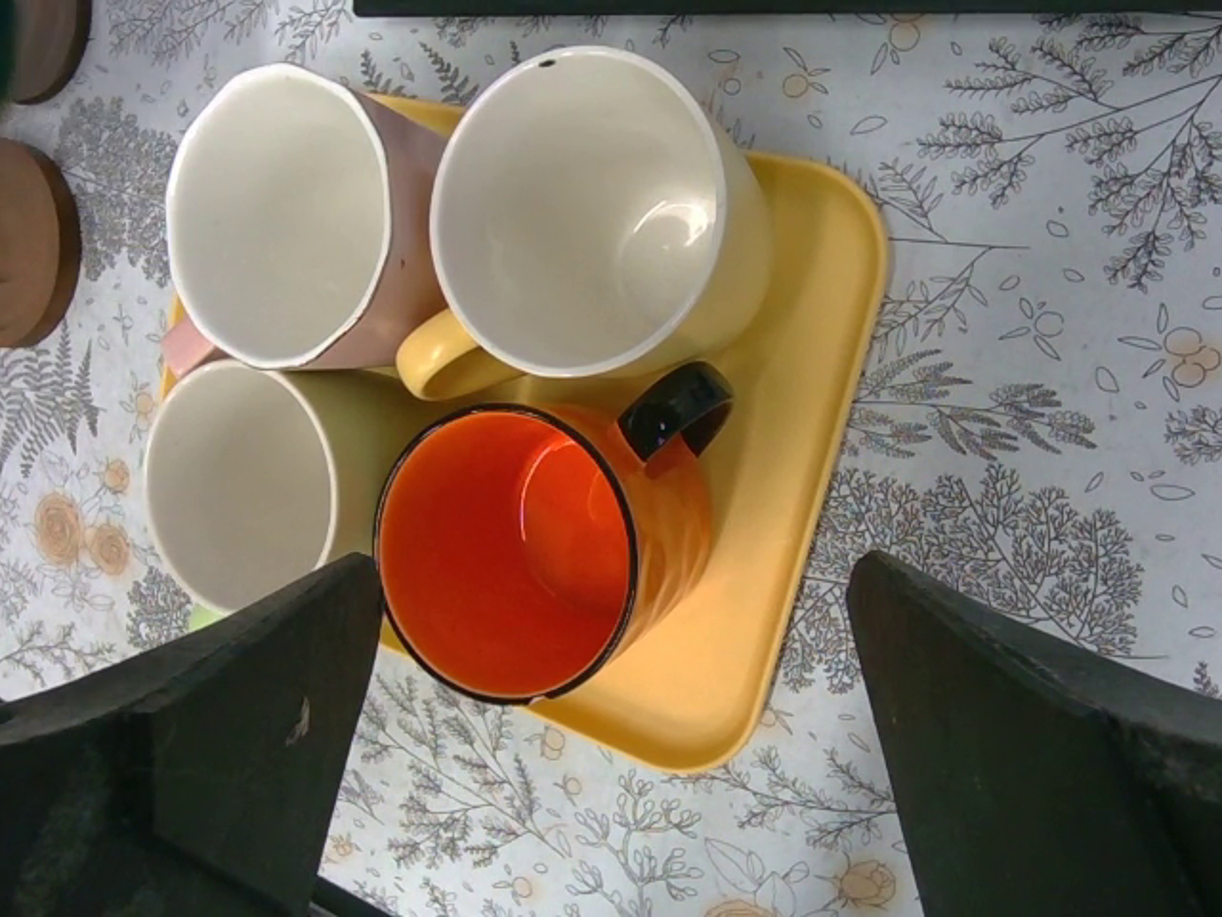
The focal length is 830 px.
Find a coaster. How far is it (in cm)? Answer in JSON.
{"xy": [6, 237], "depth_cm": 43.1}
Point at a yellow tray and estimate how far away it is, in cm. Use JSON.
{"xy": [669, 705], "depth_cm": 31.3}
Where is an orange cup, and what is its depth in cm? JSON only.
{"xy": [547, 505], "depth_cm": 31.7}
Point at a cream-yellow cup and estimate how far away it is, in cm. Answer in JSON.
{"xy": [602, 247], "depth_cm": 29.0}
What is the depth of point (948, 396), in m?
0.27
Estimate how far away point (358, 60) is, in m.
0.35
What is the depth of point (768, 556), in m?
0.29
